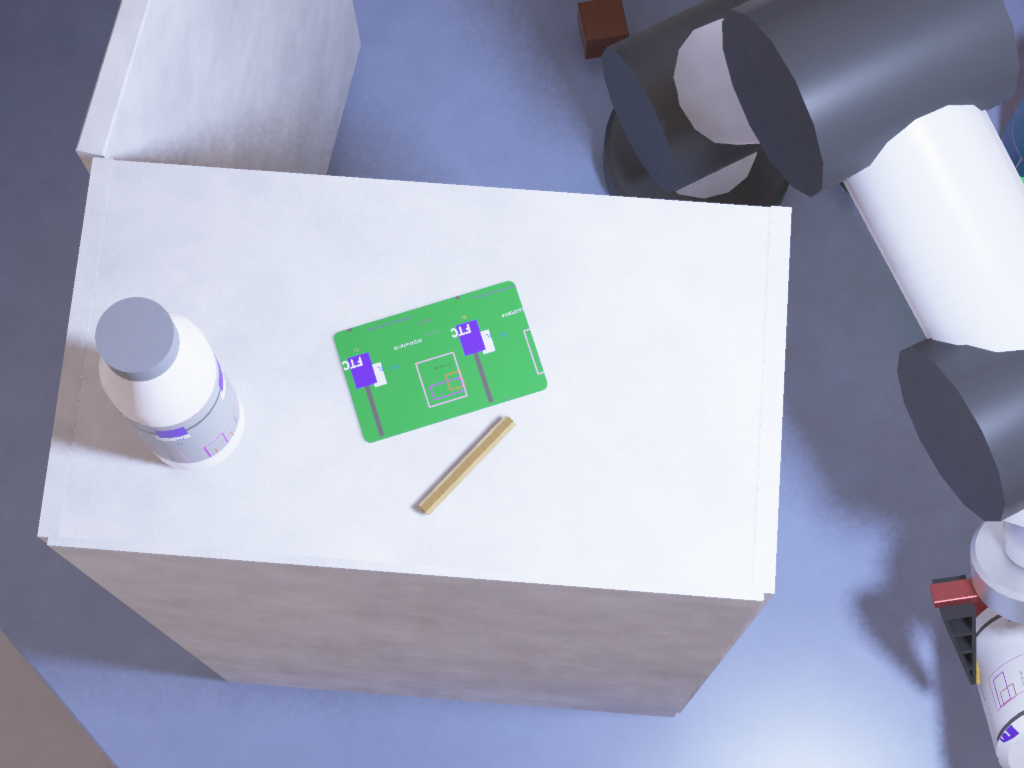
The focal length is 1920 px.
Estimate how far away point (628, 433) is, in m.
0.856
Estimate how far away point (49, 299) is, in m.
1.434
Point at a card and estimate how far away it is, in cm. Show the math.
Position in the image: (440, 361)
Edges: (349, 388), (531, 333)
Apparent span = sqrt((531 - 349)**2 + (388 - 333)**2) = 190 px
Actual span ~ 8.6 cm
Distance from the camera = focal length * actual span / apparent span = 1920 * 8.6 / 190 = 86.9 cm
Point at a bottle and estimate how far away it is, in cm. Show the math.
Position in the image: (168, 384)
Edges: (124, 416), (210, 349)
Apparent span = sqrt((210 - 124)**2 + (416 - 349)**2) = 109 px
Actual span ~ 4.3 cm
Distance from the camera = focal length * actual span / apparent span = 1920 * 4.3 / 109 = 75.7 cm
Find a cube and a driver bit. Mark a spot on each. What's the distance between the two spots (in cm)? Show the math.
Cube: at (601, 25), depth ~ 145.3 cm
Driver bit: at (467, 465), depth ~ 84.7 cm
Difference across the image ~ 31.9 cm
Depth difference = 145.3 - 84.7 = 60.6 cm
Straight-line distance = sqrt(difference across the image**2 + depth difference**2) = sqrt(31.9**2 + 60.6**2) = 68.5 cm
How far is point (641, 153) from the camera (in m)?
1.348
